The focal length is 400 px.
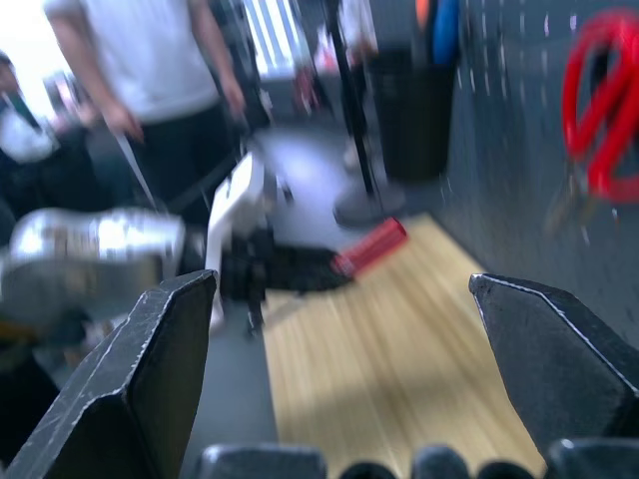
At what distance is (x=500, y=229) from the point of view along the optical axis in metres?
0.42

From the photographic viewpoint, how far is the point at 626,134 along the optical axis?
0.19 m

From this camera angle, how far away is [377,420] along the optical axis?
1.132ft

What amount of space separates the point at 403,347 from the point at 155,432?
37.3 centimetres

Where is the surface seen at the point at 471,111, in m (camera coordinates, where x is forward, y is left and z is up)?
(0.388, -0.156, 0.128)

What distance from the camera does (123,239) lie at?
28.0cm

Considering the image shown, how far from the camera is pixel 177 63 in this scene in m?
1.23

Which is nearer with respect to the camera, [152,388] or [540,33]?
[152,388]

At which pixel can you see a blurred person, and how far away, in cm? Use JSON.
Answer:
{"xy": [150, 80], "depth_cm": 119.5}

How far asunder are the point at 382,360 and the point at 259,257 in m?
0.19

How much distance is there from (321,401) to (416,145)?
0.25 meters

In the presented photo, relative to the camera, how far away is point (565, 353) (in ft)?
0.23

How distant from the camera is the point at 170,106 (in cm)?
125.2

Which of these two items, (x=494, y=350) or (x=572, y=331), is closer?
(x=572, y=331)

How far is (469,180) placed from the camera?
0.44 m

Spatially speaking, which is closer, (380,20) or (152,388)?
(152,388)

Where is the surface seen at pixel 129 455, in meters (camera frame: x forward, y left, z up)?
(0.061, 0.029, -0.034)

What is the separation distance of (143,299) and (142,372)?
0.02 meters
